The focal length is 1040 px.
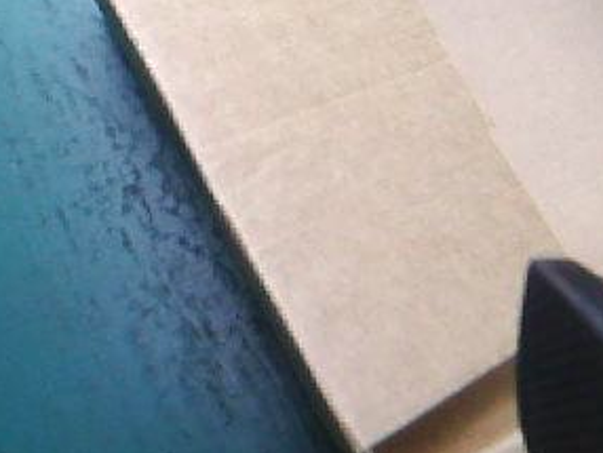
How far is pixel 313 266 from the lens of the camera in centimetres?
27.2

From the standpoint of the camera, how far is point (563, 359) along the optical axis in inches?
4.35

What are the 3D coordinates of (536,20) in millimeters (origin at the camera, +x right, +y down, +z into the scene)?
(89, -79, 398)

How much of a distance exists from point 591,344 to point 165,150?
0.296 meters

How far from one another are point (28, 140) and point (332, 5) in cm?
14.3

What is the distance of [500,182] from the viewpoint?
0.316 meters

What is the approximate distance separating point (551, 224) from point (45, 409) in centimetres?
19.1

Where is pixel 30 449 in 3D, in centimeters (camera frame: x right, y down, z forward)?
(-9.4, 7.7, 37.1)

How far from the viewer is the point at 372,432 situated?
26.6 centimetres

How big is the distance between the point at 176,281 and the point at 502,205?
0.127 meters

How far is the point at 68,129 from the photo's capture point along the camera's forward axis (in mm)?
386

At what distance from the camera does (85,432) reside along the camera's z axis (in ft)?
1.223

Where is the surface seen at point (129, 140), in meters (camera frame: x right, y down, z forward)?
(-0.064, -0.032, 0.386)

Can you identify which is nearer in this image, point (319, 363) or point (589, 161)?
point (319, 363)

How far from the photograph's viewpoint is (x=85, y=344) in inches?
14.82

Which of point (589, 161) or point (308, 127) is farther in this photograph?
point (589, 161)

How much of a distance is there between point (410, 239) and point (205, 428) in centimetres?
12.4

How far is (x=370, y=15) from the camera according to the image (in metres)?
0.310

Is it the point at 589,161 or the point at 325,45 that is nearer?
the point at 325,45

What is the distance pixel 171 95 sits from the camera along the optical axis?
26.6 cm
